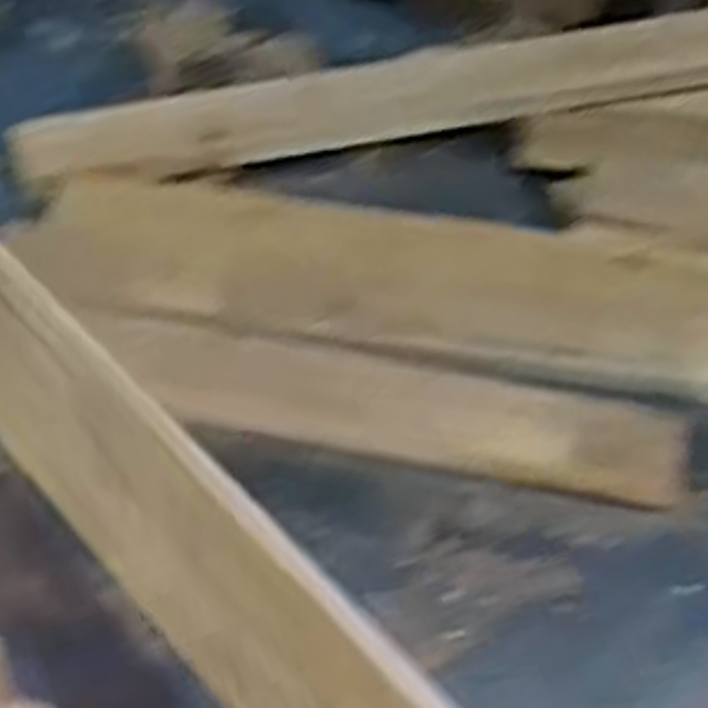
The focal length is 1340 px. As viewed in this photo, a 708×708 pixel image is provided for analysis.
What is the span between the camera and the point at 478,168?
86.5 centimetres

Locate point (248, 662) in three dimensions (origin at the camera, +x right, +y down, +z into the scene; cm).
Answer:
(-3.4, 9.8, 42.0)

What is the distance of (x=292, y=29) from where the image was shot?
3.220 feet

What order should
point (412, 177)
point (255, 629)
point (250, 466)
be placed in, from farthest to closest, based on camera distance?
point (412, 177) > point (250, 466) > point (255, 629)

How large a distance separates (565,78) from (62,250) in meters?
0.35

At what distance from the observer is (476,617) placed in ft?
2.11

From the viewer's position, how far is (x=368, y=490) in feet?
2.25

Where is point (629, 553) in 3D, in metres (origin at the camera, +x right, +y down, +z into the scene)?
(0.139, 0.101, 0.674)

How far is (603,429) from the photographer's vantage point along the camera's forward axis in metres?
0.71

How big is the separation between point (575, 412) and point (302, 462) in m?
0.15

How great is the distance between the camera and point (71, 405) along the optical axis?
473 mm

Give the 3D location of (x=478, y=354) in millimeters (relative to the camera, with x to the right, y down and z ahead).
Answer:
(69, 0, 748)

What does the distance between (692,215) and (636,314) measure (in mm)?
98

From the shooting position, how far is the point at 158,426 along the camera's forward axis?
460mm

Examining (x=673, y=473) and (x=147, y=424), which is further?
(x=673, y=473)

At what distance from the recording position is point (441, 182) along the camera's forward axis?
86.2 centimetres

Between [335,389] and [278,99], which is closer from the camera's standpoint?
[335,389]

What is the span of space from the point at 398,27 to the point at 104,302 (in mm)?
391

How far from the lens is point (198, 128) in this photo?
2.782 feet

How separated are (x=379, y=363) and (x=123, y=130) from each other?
0.23 meters

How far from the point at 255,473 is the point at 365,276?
144 mm

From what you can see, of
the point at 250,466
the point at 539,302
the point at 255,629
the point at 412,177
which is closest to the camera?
the point at 255,629
